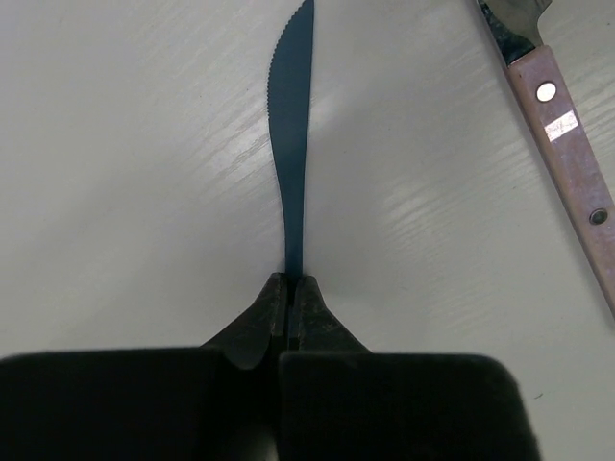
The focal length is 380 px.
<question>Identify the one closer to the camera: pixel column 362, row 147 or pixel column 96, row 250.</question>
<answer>pixel column 362, row 147</answer>
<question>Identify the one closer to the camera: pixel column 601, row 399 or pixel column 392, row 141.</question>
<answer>pixel column 392, row 141</answer>
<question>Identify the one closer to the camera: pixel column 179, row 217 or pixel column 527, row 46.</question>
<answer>pixel column 527, row 46</answer>
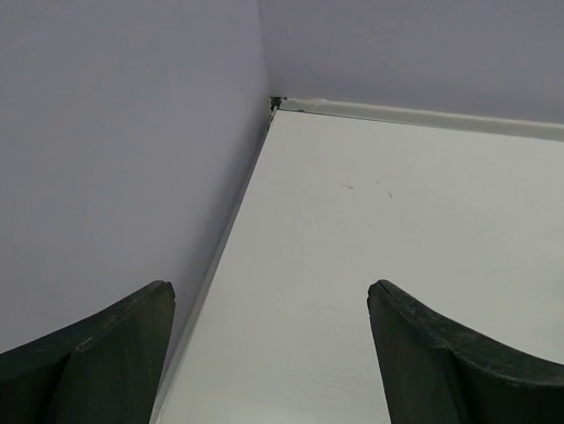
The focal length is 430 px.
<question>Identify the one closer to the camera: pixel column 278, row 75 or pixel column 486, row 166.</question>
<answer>pixel column 486, row 166</answer>
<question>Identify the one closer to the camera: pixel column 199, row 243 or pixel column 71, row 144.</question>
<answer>pixel column 71, row 144</answer>
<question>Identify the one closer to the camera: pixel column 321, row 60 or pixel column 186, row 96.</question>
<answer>pixel column 186, row 96</answer>
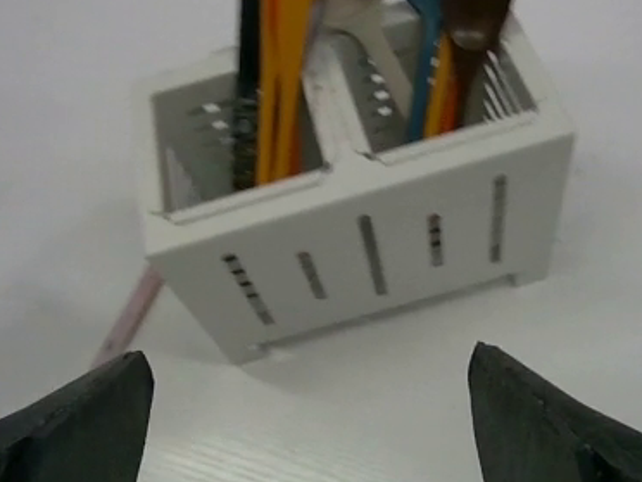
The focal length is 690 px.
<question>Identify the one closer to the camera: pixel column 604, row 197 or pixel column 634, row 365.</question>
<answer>pixel column 634, row 365</answer>
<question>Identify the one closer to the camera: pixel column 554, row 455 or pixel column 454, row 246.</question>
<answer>pixel column 554, row 455</answer>
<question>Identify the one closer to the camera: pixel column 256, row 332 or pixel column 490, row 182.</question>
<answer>pixel column 490, row 182</answer>
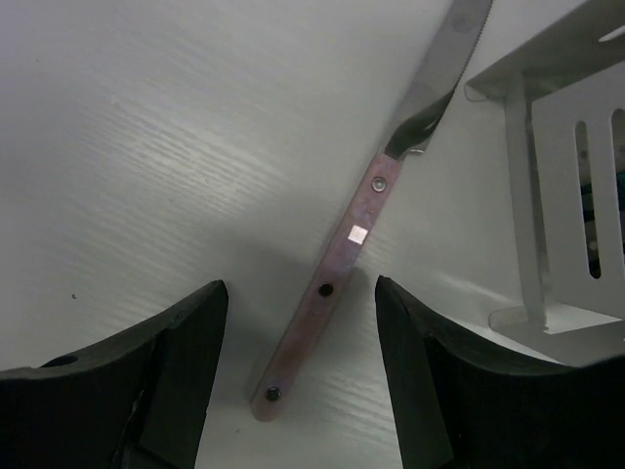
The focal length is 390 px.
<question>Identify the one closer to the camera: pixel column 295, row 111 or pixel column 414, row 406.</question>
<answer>pixel column 414, row 406</answer>
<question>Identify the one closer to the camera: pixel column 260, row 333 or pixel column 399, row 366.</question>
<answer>pixel column 399, row 366</answer>
